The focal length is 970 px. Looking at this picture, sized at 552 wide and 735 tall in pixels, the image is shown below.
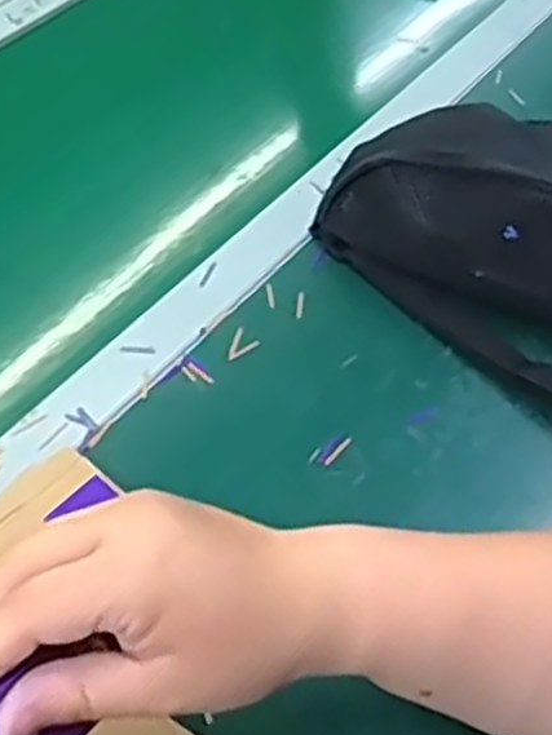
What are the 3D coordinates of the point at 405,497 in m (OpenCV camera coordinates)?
(0.068, 0.068, 0.513)

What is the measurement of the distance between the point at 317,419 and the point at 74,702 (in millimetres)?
240

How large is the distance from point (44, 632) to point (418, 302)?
1.058ft

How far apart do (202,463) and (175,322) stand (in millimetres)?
100

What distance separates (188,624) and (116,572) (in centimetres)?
2.9

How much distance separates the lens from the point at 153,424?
1.806ft

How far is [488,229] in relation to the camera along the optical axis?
54.6cm

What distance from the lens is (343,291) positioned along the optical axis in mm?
606

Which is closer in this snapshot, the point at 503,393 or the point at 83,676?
the point at 83,676

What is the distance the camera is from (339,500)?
1.690 ft

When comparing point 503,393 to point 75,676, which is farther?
point 503,393

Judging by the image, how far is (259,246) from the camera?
0.627 metres

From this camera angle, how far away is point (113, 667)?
342mm

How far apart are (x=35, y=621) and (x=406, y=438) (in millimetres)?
257

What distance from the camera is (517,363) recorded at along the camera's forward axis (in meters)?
0.543

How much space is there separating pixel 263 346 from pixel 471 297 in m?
0.128

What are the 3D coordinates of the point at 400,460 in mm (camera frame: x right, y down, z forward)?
(68, 50, 528)

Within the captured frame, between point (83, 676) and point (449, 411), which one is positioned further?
point (449, 411)

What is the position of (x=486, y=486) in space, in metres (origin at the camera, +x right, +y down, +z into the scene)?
(0.112, 0.062, 0.512)

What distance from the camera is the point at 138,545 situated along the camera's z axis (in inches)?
13.28

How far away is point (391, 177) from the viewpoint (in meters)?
0.566
